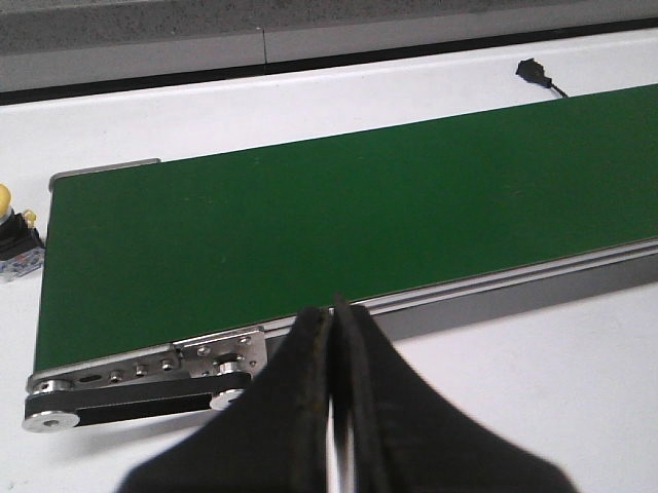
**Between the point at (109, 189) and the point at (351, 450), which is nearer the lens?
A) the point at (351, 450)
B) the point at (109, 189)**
A

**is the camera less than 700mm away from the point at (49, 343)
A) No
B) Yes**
B

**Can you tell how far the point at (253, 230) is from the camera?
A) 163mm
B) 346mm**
B

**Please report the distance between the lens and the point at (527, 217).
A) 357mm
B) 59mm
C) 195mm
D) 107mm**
A

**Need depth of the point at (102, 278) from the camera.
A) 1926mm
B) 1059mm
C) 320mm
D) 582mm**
C

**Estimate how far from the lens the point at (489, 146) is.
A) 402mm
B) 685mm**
A

